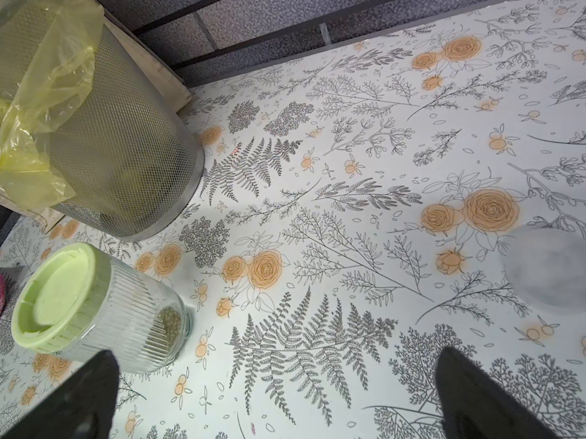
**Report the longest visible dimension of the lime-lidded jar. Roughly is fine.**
14 centimetres

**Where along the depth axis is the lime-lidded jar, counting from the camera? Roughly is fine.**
25 centimetres

